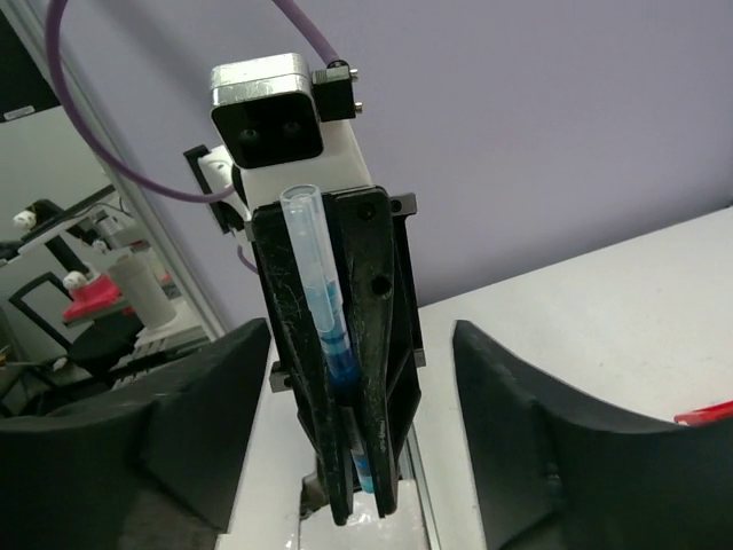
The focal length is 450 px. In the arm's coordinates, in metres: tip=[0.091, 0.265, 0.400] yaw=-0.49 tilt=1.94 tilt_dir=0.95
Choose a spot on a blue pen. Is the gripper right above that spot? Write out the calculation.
Blue pen: pixel (301, 201)
Spot straight below the gripper: (359, 329)
Gap right in the picture ≈ -0.001 m
Gap up in the picture ≈ 0.000 m
Picture right, in the arm's axes = (cos(yaw), sin(yaw)) = (cos(-0.49), sin(-0.49)) = (0.882, -0.471)
Picture up, in the arm's axes = (-sin(yaw), cos(yaw)) = (0.471, 0.882)
Move = gap right × picture right + gap up × picture up = -0.001 × (0.882, -0.471) + 0.000 × (0.471, 0.882) = (-0.001, 0.000) m
New position = tip + move = (0.091, 0.265) + (-0.001, 0.000) = (0.090, 0.265) m
Length of the move = √((-0.001)² + 0.000²) = 0.001 m
Lined up (within 0.02 m)? 0.001 < 0.02, so yes
